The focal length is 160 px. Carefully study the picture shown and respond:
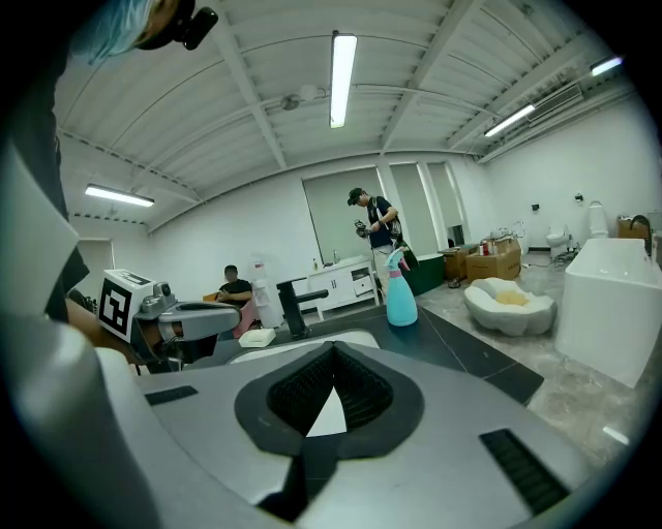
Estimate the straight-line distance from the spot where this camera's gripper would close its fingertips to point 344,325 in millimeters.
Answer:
409

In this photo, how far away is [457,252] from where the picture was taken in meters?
2.227

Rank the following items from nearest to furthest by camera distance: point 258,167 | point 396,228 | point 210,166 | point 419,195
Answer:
point 396,228, point 210,166, point 258,167, point 419,195

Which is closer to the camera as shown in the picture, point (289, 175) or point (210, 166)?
point (210, 166)

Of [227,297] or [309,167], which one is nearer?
[227,297]

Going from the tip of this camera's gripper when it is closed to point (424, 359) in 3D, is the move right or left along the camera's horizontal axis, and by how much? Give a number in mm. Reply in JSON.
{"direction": "right", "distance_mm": 184}

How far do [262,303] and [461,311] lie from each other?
2.911 m

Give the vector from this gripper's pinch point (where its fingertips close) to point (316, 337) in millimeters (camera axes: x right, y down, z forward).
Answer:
(-46, 173, 351)

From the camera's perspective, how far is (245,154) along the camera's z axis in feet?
6.757

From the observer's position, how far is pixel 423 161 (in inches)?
112.07

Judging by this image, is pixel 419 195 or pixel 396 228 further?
pixel 419 195

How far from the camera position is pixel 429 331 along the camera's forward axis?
13.02 inches

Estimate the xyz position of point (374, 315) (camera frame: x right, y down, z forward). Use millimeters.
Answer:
(140, 171, 500)

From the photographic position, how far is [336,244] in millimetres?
2940

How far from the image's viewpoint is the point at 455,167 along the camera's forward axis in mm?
2861

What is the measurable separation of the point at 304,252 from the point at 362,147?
91.16 inches

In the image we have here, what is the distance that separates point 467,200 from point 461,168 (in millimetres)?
863

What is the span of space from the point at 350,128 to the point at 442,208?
257.2 cm

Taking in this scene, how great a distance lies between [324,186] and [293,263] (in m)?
1.621

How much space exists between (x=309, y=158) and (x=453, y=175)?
3.327 metres

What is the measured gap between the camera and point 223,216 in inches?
105.51

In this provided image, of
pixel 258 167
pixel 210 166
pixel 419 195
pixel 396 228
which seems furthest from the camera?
pixel 419 195

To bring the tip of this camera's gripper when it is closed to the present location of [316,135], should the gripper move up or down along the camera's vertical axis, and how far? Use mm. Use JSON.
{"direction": "up", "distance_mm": 2156}

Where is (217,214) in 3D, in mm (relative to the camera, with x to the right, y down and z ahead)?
(-2335, -1019, 2669)

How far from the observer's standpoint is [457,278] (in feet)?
7.265

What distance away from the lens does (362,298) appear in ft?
8.096

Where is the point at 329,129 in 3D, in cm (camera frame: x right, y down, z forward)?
(-5.9, -216.1, 204.4)
